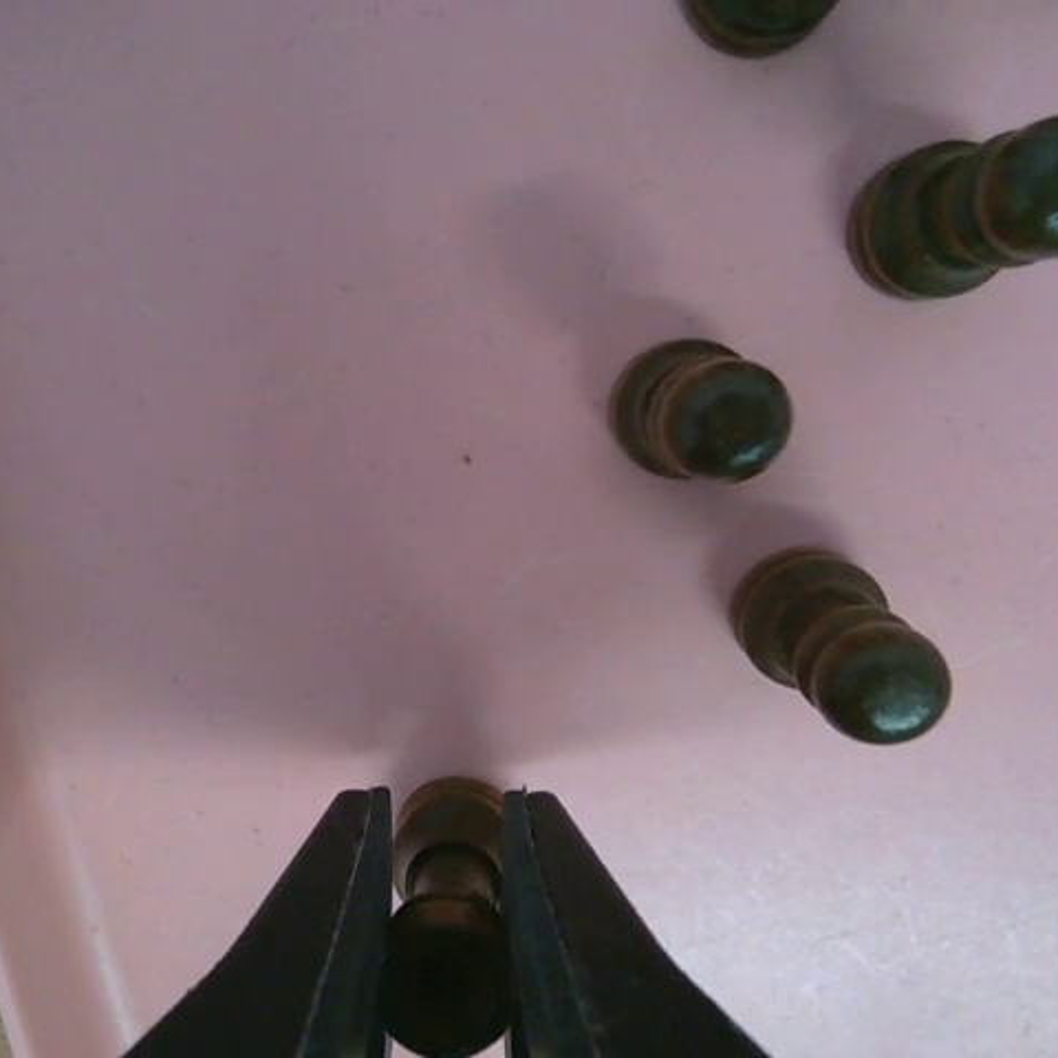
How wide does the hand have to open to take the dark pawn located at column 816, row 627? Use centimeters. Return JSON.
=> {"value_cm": 1.2}
